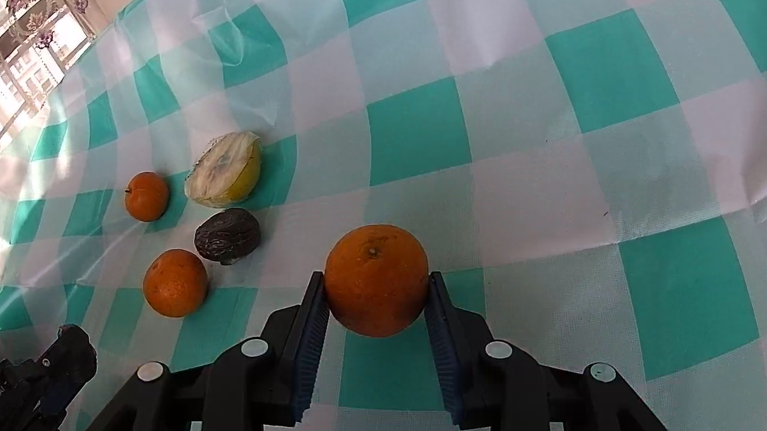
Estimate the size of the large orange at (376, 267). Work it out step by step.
Real size: about 3.7 cm
Edges: (376, 224), (376, 337)
Apparent size = 337 - 224 = 113 px
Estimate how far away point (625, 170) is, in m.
0.126
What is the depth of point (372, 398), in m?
0.116
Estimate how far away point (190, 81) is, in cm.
25.6
